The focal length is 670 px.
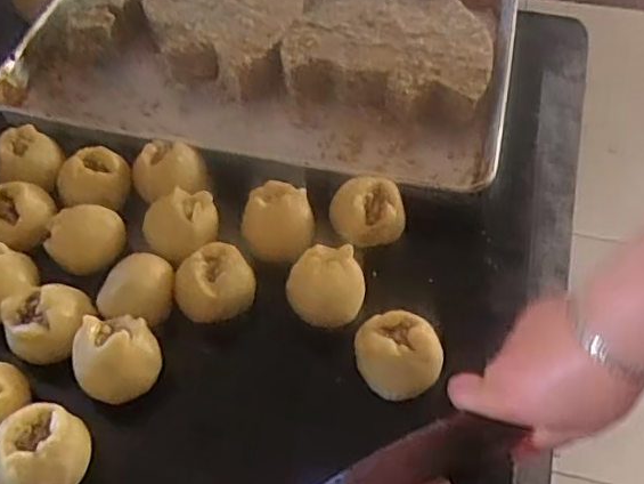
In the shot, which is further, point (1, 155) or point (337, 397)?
point (1, 155)

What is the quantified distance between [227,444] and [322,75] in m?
0.445

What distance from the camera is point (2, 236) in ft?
2.217

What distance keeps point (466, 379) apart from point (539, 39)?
0.663m

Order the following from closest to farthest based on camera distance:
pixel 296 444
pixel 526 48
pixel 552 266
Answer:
pixel 296 444
pixel 552 266
pixel 526 48

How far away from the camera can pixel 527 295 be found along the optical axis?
0.694m

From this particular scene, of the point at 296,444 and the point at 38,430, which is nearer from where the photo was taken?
the point at 38,430

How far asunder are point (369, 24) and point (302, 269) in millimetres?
399

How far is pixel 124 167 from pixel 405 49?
363 mm

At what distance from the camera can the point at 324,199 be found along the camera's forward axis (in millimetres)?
740

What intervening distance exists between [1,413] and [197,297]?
189 mm

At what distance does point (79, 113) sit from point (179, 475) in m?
0.459

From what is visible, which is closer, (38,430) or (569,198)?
(38,430)

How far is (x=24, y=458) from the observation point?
1.673 feet

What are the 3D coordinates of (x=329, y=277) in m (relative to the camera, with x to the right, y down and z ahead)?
(0.007, 0.033, 0.619)

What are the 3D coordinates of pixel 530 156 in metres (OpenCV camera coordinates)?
(0.250, -0.102, 0.814)

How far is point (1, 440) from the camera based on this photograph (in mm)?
518

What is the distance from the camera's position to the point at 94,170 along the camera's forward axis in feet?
2.315

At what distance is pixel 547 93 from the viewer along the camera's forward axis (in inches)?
34.97

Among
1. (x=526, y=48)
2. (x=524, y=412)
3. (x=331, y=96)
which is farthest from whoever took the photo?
(x=526, y=48)

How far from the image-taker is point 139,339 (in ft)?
1.920

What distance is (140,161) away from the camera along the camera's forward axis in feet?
2.377

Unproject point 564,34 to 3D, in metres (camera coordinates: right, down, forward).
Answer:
(0.345, -0.294, 0.968)
